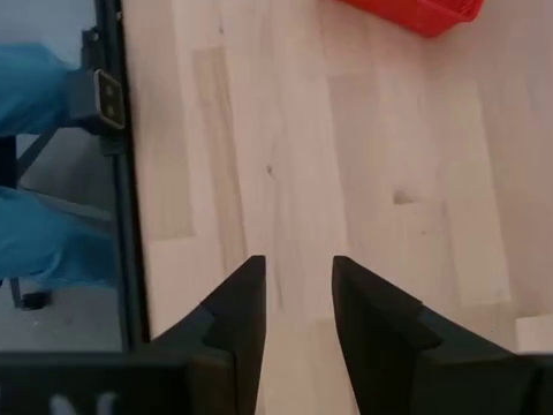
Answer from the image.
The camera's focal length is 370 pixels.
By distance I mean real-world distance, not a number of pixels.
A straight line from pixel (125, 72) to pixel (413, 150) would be 288 millimetres long.
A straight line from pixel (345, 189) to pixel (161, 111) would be 191 millimetres long.
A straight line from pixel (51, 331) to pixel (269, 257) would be 1044 millimetres long.
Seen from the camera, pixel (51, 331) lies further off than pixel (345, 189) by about 735 millimetres.
